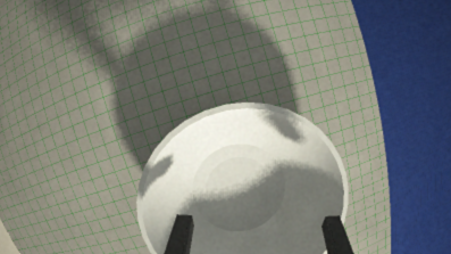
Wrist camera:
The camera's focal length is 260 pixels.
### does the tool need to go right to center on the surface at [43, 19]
Nope

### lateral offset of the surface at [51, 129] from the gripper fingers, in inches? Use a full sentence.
Measured sideways from the fingers, the position of the surface at [51, 129] is 5.9 inches to the left.

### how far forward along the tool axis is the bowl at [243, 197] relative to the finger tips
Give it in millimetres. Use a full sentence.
Measured along the approach axis, the fingertips are short of the bowl at [243, 197] by 38 millimetres.

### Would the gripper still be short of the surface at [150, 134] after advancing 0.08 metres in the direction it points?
Nope

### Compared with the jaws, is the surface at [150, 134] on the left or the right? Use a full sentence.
To grasp the surface at [150, 134], the jaws have to slide left.

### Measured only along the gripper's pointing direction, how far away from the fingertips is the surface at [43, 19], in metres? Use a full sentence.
In the gripper's forward direction, the gap from the tips to the surface at [43, 19] measures 0.083 metres.

